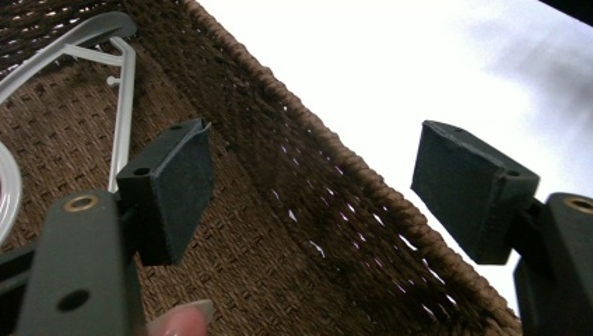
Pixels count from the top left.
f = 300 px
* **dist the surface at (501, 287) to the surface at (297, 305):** 161 mm.
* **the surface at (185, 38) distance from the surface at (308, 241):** 167 mm.
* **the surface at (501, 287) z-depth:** 233 mm.
